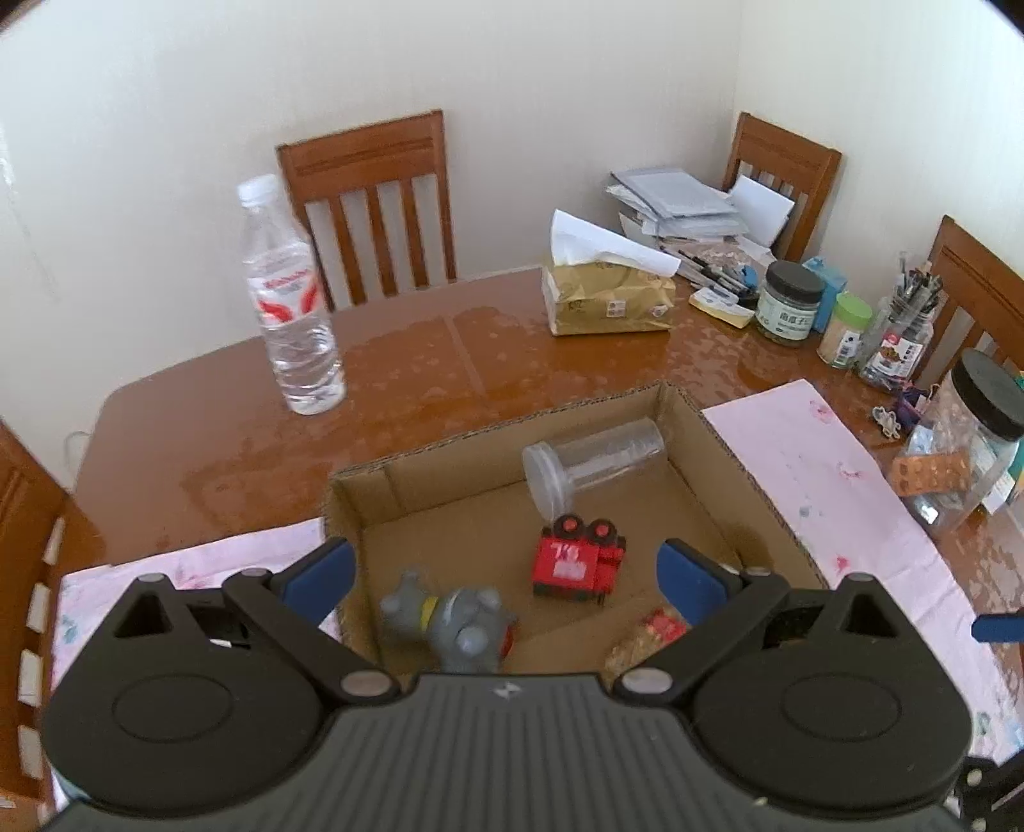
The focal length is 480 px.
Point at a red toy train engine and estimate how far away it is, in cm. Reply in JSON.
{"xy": [577, 561], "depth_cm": 26.8}
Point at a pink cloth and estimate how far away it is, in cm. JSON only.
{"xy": [833, 495], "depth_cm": 33.1}
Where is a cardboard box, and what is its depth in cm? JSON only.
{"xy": [449, 507], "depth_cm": 33.4}
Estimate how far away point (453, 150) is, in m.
1.004
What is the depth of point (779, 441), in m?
0.375
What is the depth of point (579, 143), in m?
1.086
